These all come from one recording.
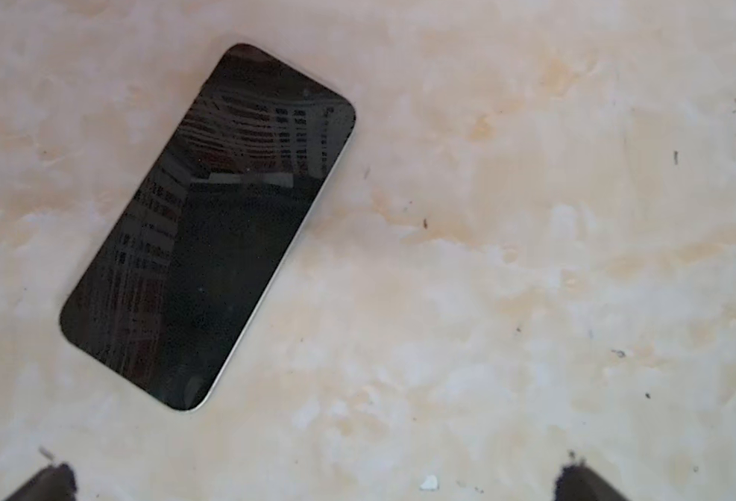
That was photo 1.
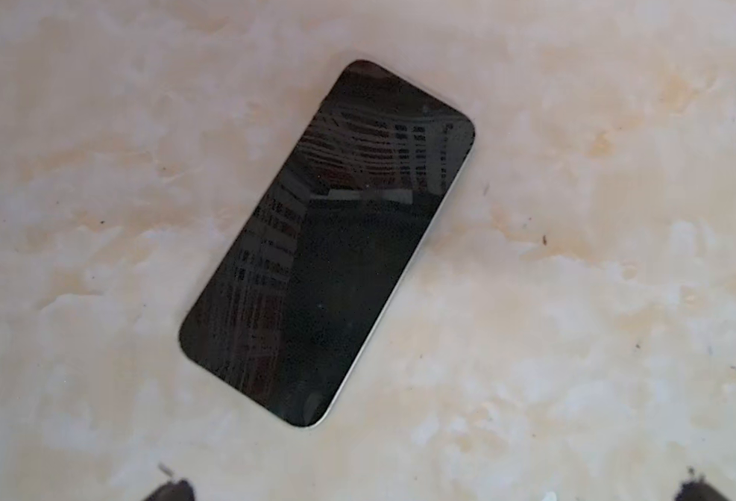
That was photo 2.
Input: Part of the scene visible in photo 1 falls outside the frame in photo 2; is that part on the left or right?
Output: right
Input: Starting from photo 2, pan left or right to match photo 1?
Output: right
